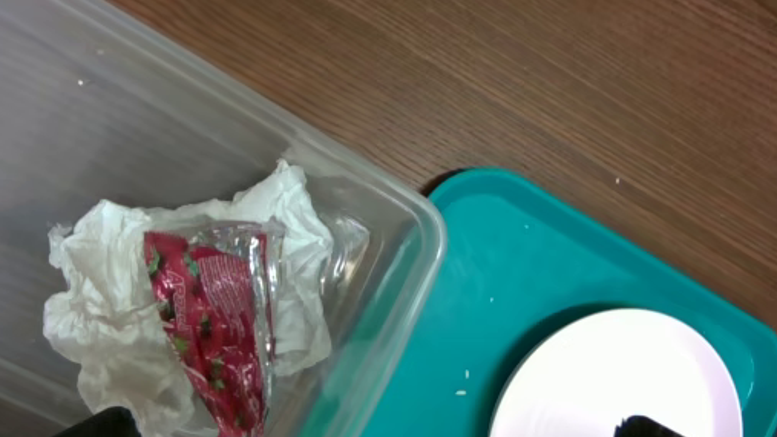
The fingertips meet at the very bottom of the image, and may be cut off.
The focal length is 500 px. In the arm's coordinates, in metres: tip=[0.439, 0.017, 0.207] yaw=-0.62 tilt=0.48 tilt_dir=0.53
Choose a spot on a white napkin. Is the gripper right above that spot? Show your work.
White napkin: at (103, 327)
Spot straight below the gripper: (309, 313)
Gap right in the picture ≈ -0.102 m
Gap up in the picture ≈ -0.005 m
Picture right, in the arm's axes = (cos(yaw), sin(yaw)) = (cos(-0.62), sin(-0.62)) = (0.814, -0.581)
Picture up, in the arm's axes = (-sin(yaw), cos(yaw)) = (0.581, 0.814)
Move = gap right · picture right + gap up · picture up = -0.102 · (0.814, -0.581) + (-0.005) · (0.581, 0.814) = (-0.086, 0.055) m
Target = tip + move = (0.439, 0.017) + (-0.086, 0.055) = (0.353, 0.072) m
Distance to move = √((-0.086)² + 0.055²) = 0.102 m
Lined up (within 0.02 m)? 0.102 ≥ 0.02, so no
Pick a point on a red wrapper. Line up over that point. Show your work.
Red wrapper: at (215, 267)
Spot straight below the gripper: (309, 313)
Gap right in the picture ≈ -0.045 m
Gap up in the picture ≈ 0.025 m
Picture right, in the arm's axes = (cos(yaw), sin(yaw)) = (cos(-0.62), sin(-0.62)) = (0.814, -0.581)
Picture up, in the arm's axes = (-sin(yaw), cos(yaw)) = (0.581, 0.814)
Move = gap right · picture right + gap up · picture up = -0.045 · (0.814, -0.581) + 0.025 · (0.581, 0.814) = (-0.022, 0.046) m
Target = tip + move = (0.439, 0.017) + (-0.022, 0.046) = (0.417, 0.063) m
Distance to move = √((-0.022)² + 0.046²) = 0.051 m
Already lined up (within 0.02 m)? 0.051 ≥ 0.02, so no
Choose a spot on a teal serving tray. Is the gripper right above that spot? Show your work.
Teal serving tray: at (538, 267)
Spot straight below the gripper: (309, 313)
Gap right in the picture ≈ 0.153 m
Gap up in the picture ≈ 0.023 m
Picture right, in the arm's axes = (cos(yaw), sin(yaw)) = (cos(-0.62), sin(-0.62)) = (0.814, -0.581)
Picture up, in the arm's axes = (-sin(yaw), cos(yaw)) = (0.581, 0.814)
Move = gap right · picture right + gap up · picture up = 0.153 · (0.814, -0.581) + 0.023 · (0.581, 0.814) = (0.138, -0.070) m
Target = tip + move = (0.439, 0.017) + (0.138, -0.070) = (0.577, -0.053) m
Distance to move = √(0.138² + (-0.070)²) = 0.155 m
Lined up (within 0.02 m)? 0.155 ≥ 0.02, so no
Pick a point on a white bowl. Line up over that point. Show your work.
White bowl: at (627, 364)
Spot straight below the gripper: (309, 313)
Gap right in the picture ≈ 0.218 m
Gap up in the picture ≈ -0.042 m
Picture right, in the arm's axes = (cos(yaw), sin(yaw)) = (cos(-0.62), sin(-0.62)) = (0.814, -0.581)
Picture up, in the arm's axes = (-sin(yaw), cos(yaw)) = (0.581, 0.814)
Move = gap right · picture right + gap up · picture up = 0.218 · (0.814, -0.581) + (-0.042) · (0.581, 0.814) = (0.153, -0.161) m
Target = tip + move = (0.439, 0.017) + (0.153, -0.161) = (0.592, -0.144) m
Distance to move = √(0.153² + (-0.161)²) = 0.222 m
Already lined up (within 0.02 m)? 0.222 ≥ 0.02, so no
